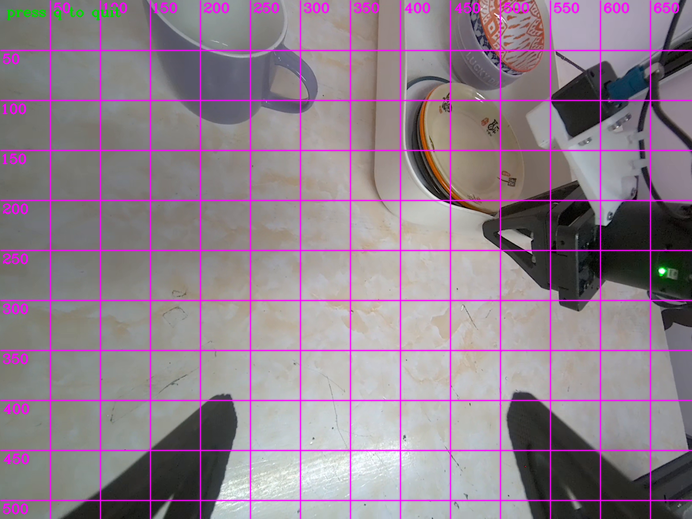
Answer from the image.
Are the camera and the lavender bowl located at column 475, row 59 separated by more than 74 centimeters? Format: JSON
{"value": false}
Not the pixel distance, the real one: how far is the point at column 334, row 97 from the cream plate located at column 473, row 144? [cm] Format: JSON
{"value_cm": 17.7}
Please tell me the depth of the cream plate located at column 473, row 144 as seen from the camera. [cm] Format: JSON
{"value_cm": 34.6}
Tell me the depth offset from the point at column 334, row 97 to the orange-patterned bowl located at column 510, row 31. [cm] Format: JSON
{"value_cm": 4.9}
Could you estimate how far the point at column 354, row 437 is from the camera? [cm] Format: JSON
{"value_cm": 26.6}
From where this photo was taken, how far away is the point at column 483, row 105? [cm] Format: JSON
{"value_cm": 35.1}
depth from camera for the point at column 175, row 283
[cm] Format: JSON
{"value_cm": 23.2}
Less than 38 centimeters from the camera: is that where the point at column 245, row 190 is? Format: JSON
{"value": true}
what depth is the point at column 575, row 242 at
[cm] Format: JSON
{"value_cm": 19.5}
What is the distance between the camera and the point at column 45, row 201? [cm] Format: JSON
{"value_cm": 21.1}
